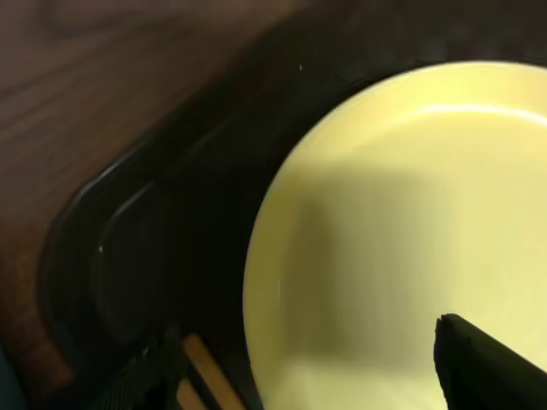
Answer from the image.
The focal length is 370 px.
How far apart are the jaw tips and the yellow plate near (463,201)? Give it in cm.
10.2
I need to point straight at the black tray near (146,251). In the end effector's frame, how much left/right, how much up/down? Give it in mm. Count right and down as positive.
-70, 20
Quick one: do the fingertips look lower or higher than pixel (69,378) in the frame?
higher
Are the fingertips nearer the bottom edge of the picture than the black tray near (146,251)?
yes
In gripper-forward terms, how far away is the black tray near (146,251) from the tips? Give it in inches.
2.8
